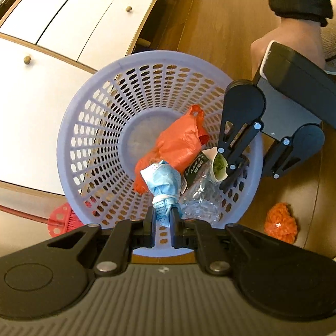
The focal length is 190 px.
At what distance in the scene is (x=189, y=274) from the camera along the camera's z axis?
59mm

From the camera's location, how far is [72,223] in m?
0.654

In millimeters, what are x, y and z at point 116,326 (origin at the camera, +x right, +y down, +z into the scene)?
(-13, 40, 36)

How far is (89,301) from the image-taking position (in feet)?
0.142

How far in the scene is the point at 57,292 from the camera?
43 millimetres

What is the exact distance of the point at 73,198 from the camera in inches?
8.56

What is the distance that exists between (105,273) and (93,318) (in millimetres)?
21

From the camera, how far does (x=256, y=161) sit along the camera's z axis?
0.203 meters

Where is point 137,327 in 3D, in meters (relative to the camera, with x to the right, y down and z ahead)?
(-0.008, 0.040, 0.036)

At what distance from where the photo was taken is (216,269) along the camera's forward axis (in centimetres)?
6.0

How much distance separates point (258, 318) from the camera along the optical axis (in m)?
0.037

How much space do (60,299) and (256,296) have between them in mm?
58
